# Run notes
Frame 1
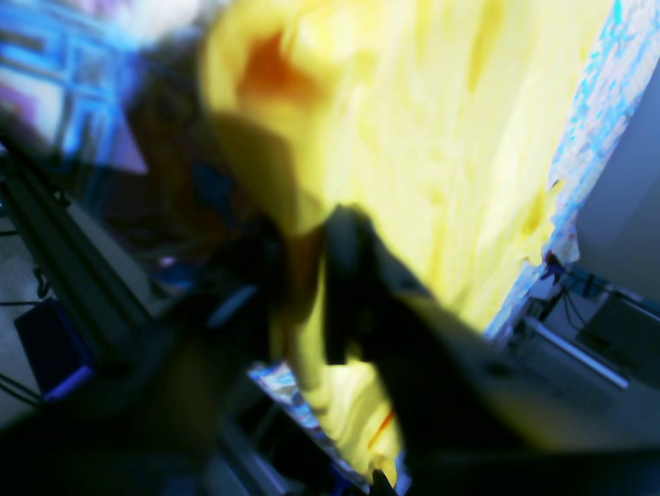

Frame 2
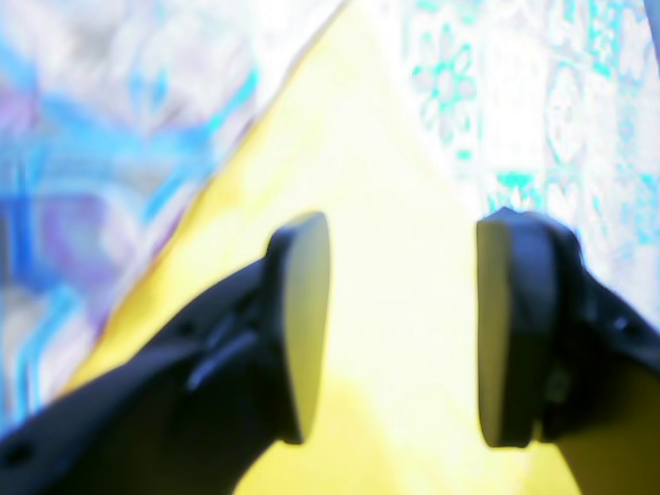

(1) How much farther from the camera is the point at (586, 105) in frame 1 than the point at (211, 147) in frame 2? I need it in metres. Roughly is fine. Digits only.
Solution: 0.19
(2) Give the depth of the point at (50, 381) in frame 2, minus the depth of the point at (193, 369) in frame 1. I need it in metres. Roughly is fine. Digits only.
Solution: 0.11
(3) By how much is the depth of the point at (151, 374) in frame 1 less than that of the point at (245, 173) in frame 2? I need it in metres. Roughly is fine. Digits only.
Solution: 0.16
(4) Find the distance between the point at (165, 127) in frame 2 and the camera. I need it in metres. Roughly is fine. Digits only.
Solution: 0.20
